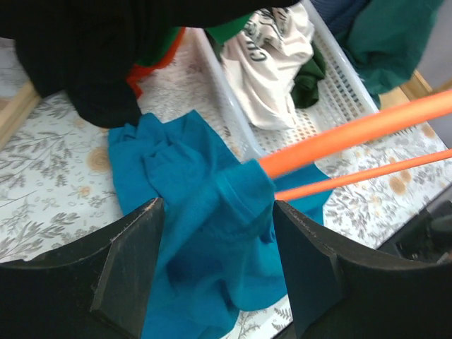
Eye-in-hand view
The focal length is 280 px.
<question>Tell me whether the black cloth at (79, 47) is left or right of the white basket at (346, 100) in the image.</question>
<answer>left</answer>
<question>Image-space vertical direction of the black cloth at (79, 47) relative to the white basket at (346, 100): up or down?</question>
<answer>up</answer>
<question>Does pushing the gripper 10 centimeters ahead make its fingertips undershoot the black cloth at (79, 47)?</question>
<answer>Yes.</answer>
